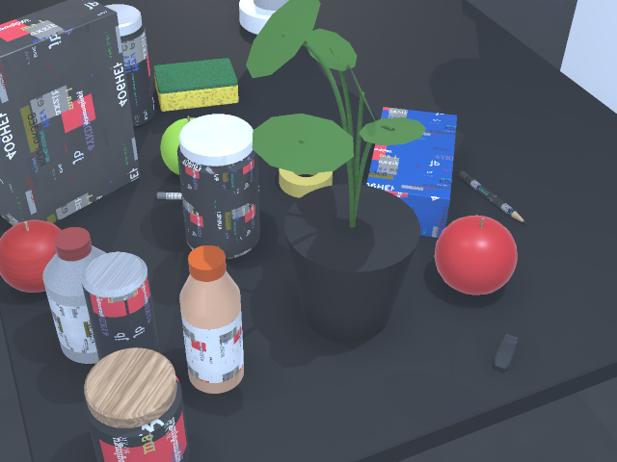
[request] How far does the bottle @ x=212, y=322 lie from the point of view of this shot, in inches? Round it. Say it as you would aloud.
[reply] Twenty-seven inches.
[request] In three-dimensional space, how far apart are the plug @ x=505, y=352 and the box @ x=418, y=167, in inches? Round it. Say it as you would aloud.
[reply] Nine inches.
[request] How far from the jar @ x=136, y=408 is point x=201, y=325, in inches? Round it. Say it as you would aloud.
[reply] Four inches.
